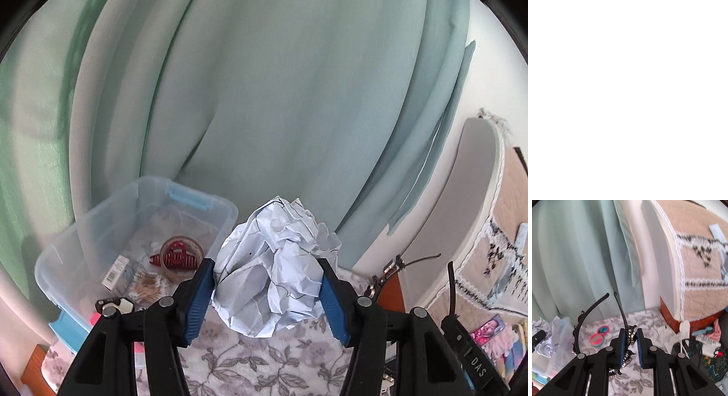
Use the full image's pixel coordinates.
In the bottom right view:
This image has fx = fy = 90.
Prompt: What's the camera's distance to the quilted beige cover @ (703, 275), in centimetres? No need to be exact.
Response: Roughly 21 cm from the viewpoint.

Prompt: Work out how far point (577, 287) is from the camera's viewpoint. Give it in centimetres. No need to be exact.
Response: I'd say 39 cm.

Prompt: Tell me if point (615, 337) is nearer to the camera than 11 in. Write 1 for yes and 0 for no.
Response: 0

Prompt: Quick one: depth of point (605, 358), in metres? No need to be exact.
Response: It's about 0.06 m away.

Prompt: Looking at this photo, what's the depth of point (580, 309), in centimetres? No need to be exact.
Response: About 45 cm from the camera.

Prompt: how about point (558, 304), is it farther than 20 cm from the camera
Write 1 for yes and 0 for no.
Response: 1

